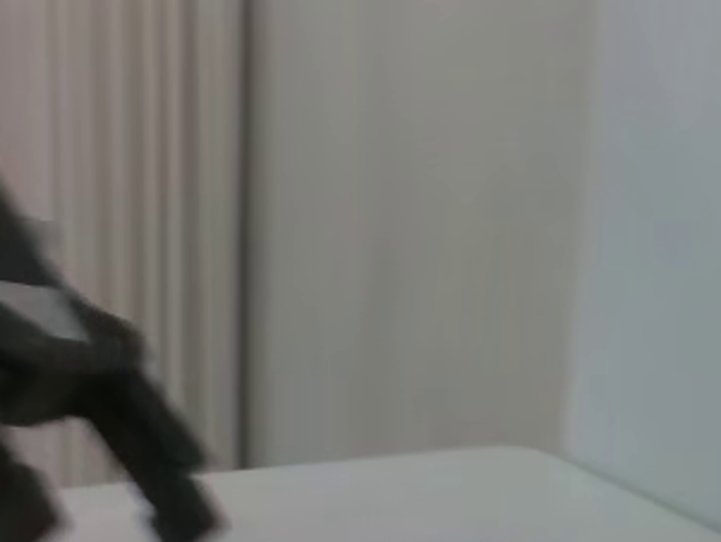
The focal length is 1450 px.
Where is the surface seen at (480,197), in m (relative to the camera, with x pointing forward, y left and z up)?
(1.170, -0.097, 0.059)

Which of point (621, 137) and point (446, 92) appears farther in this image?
point (446, 92)

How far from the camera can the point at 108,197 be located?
1586mm

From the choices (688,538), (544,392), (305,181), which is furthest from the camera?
(305,181)

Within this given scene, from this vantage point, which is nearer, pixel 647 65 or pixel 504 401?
pixel 647 65

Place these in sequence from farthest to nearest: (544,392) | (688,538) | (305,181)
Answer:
(305,181) > (544,392) > (688,538)

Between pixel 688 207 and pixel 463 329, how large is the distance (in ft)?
1.48

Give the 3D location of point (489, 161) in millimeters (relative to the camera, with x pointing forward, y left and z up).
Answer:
(1153, -103, 87)

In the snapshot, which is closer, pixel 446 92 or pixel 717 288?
pixel 717 288

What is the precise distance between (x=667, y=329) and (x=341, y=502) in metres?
0.20

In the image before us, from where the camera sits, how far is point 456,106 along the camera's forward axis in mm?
1203

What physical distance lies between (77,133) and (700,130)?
0.95 metres

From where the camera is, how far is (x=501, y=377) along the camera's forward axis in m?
1.15

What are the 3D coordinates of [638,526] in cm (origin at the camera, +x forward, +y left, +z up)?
(76.3, -14.8, -13.6)

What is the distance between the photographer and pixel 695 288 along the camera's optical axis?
764 mm

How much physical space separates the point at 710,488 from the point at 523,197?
0.40m

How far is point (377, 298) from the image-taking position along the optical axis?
135.0 centimetres

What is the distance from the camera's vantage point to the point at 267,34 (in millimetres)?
1594

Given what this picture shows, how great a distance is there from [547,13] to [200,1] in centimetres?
63.2

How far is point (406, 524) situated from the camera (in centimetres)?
75.9

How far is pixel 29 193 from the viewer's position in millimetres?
1561

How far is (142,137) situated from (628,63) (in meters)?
0.87

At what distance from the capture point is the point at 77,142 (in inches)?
61.96
